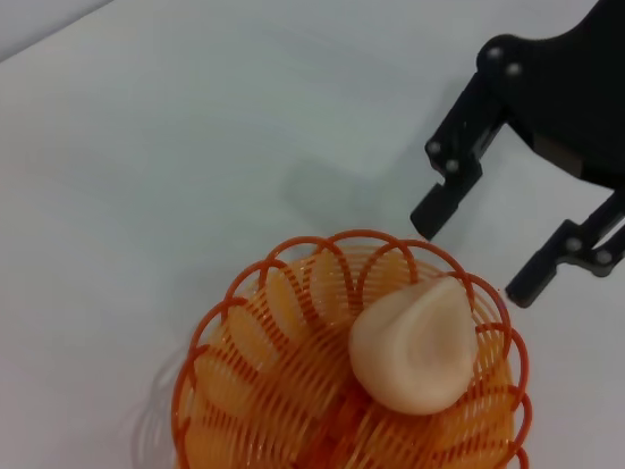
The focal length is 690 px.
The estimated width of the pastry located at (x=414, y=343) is 5.4 centimetres.
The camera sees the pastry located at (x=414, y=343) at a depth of 28.4 centimetres.
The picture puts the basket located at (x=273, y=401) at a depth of 30.0 centimetres.
